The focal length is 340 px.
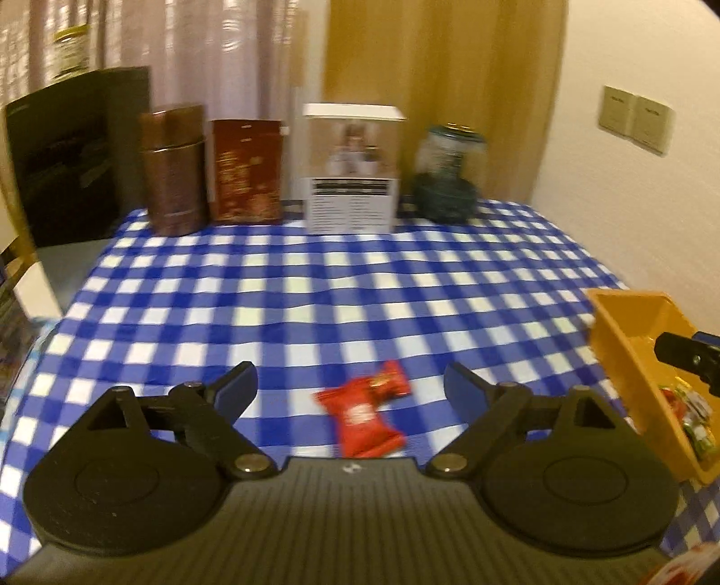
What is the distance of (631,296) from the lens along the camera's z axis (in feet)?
1.07

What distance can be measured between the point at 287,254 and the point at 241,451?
0.40 metres

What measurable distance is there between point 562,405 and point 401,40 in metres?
0.60

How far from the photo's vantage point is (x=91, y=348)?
10.69 inches

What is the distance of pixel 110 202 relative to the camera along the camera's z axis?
1.936ft

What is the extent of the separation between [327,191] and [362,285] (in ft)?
0.51

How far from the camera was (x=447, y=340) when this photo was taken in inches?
13.57

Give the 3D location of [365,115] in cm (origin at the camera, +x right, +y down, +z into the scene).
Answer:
(2.1, -22.7, 41.4)

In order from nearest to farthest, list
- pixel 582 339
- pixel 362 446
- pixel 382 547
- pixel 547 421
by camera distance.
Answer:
pixel 382 547
pixel 547 421
pixel 362 446
pixel 582 339

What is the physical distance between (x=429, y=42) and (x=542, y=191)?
424mm

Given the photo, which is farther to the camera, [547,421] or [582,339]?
[582,339]

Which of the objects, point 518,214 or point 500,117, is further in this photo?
point 518,214

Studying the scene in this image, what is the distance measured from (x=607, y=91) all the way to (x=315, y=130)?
0.57 m

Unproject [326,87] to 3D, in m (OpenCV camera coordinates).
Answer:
(-0.039, -0.331, 0.495)

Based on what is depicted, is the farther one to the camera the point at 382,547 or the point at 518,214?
the point at 518,214

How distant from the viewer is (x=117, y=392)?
7.7 centimetres

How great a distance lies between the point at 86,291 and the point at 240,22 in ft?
4.00

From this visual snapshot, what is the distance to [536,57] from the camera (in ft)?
1.66

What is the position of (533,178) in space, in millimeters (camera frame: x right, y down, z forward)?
(438, -251, 689)

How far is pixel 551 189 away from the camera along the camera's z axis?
0.65 metres

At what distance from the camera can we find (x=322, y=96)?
1.652ft

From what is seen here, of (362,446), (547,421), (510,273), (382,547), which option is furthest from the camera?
(510,273)

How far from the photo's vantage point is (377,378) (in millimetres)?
281
